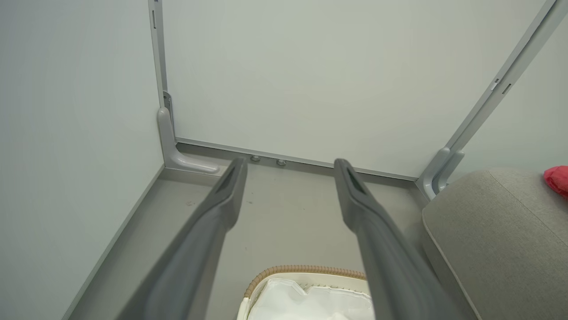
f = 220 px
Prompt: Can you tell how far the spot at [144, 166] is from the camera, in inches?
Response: 19.8 inches.

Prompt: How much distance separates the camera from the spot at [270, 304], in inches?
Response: 15.2 inches.

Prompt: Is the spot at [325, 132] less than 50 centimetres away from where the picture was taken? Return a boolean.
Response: False

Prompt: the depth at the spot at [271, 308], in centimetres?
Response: 38.8 centimetres.

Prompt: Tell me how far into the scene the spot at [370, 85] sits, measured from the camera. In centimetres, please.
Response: 63.0 centimetres.

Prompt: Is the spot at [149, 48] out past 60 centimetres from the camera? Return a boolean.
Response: False

